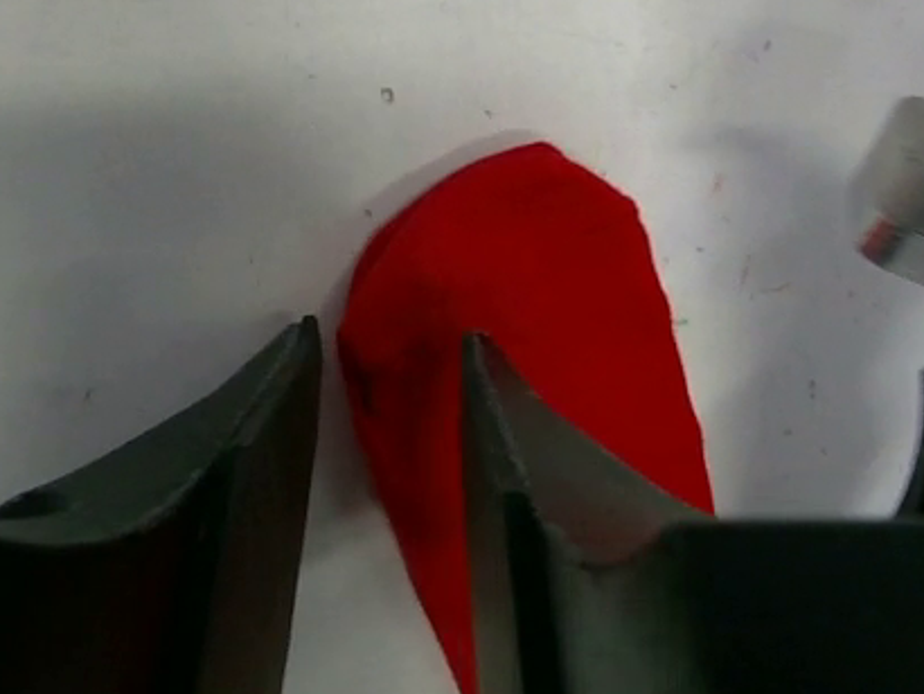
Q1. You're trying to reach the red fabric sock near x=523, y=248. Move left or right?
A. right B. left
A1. A.

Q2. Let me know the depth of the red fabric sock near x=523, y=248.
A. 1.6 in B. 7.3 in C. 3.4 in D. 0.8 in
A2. B.

